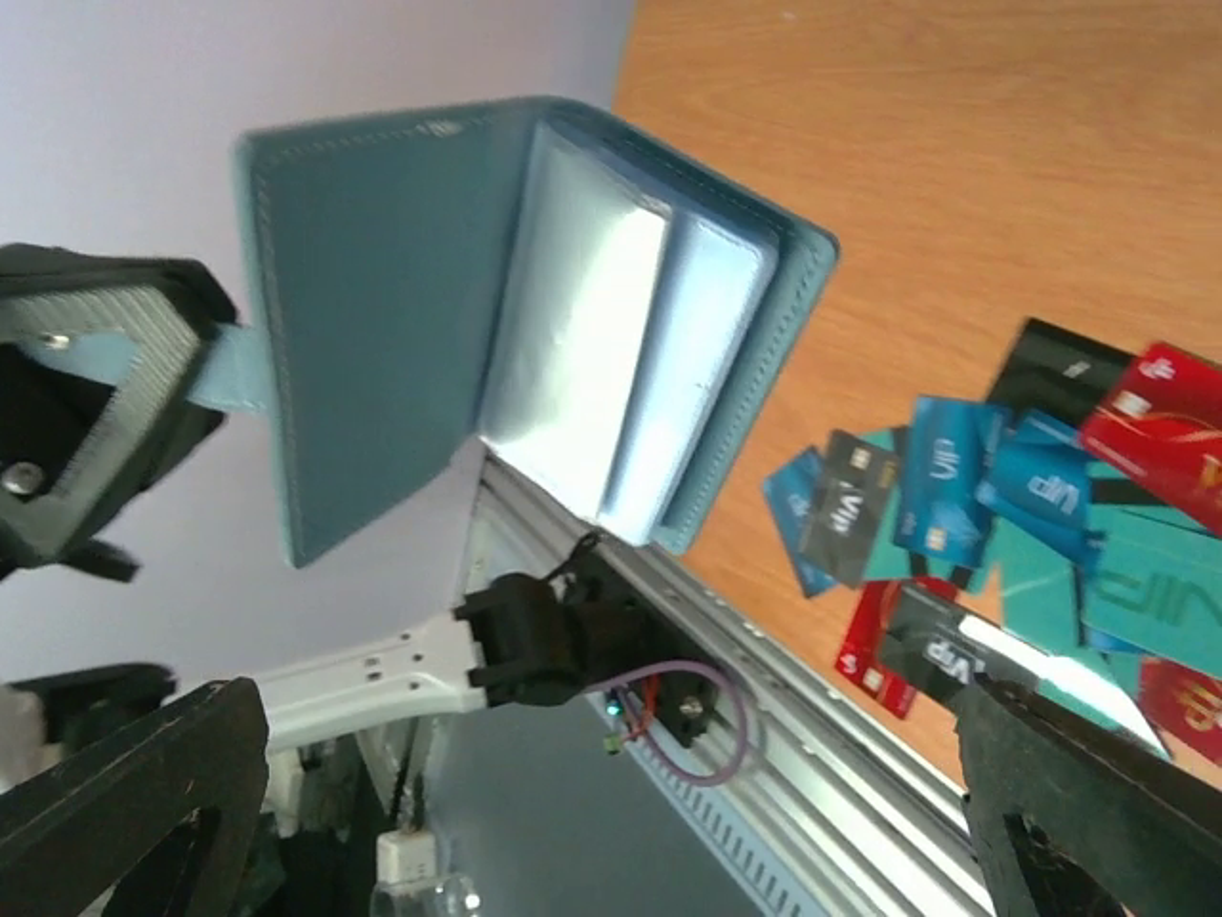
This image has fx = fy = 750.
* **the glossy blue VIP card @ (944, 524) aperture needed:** 4.1 cm
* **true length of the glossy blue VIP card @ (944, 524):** 8.5 cm
